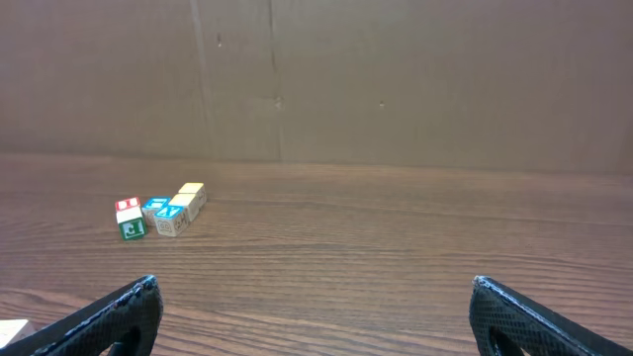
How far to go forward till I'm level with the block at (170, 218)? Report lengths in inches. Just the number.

11.3

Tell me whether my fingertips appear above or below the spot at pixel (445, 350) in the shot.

above

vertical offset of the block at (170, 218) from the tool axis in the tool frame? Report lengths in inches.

down by 6.0

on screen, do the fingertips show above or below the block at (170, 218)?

below

